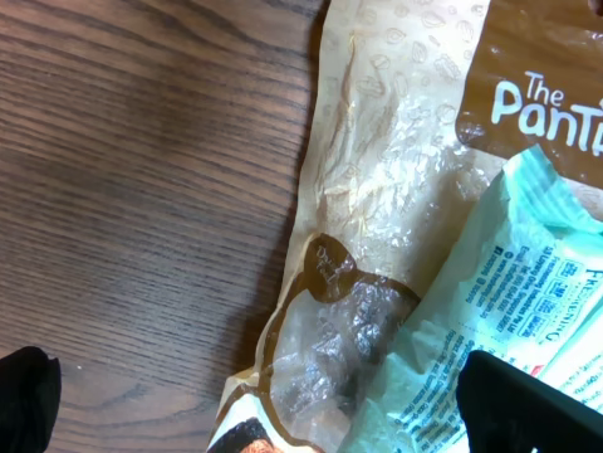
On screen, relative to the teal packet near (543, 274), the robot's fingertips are lower.
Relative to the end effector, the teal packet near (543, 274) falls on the right.
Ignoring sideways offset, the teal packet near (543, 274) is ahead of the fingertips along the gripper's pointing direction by 5 mm.
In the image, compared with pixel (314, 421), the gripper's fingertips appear higher.
